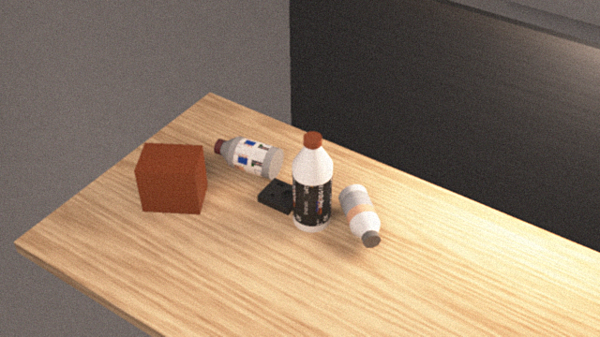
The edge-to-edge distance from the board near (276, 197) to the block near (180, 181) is 4 inches.
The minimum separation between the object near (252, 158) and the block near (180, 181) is 2 inches.
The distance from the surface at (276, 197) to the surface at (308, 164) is 6 inches.
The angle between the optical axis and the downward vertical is 48 deg.
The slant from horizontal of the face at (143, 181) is 90 deg.
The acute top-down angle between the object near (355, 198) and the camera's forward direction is 13 deg.
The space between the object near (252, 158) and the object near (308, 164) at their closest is 3 inches.
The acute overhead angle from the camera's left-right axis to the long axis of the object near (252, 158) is 25 deg.
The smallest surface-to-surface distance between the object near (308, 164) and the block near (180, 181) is 6 inches.
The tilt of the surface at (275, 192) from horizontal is 2 deg.
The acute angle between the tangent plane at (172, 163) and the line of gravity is 90 deg.
